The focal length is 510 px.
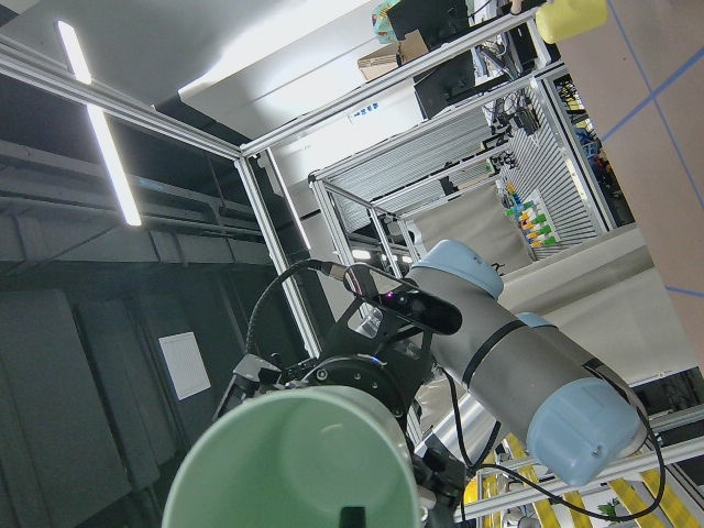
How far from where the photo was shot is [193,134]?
1322mm

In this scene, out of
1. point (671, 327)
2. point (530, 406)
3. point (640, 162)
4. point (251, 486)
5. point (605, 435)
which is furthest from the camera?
point (671, 327)

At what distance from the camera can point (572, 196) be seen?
201.9 cm

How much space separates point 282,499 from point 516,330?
0.896 ft

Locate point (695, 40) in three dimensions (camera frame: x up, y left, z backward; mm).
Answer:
(311, -481, -706)

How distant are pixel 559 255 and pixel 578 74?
31.72 inches

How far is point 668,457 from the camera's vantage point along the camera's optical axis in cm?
125.1

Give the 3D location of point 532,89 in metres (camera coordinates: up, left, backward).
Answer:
(0.660, -0.690, -1.938)

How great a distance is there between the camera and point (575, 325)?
1.864 metres

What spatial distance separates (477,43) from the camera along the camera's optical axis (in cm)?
134.8

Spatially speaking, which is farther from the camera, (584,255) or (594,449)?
(584,255)

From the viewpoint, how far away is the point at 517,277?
1.892 m

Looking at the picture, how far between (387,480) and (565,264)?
174.5 cm

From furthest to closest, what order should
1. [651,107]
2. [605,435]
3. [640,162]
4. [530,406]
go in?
[640,162], [651,107], [530,406], [605,435]

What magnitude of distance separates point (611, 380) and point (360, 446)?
0.313 metres

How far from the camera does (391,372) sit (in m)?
0.387

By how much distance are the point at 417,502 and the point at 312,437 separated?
0.092m

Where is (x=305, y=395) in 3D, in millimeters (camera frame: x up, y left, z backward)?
(-55, 19, -209)

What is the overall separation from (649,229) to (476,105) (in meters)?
1.013

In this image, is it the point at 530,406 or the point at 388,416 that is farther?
the point at 530,406

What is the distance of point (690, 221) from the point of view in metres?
0.975

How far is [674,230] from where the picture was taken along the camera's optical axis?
1.065 m

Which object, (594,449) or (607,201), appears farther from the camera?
(607,201)
